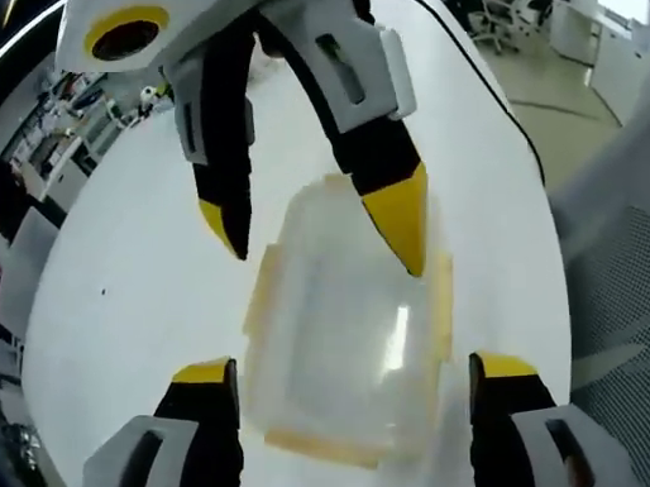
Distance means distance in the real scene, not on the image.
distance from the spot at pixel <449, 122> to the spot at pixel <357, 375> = 0.316 m.
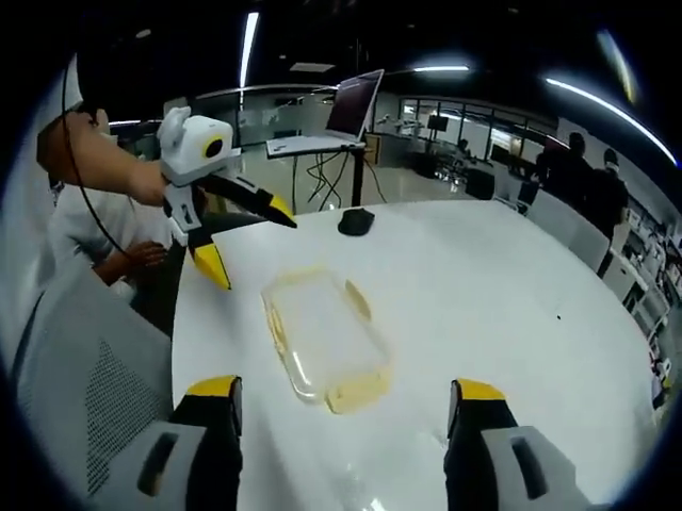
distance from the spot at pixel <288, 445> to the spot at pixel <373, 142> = 4.461 m.
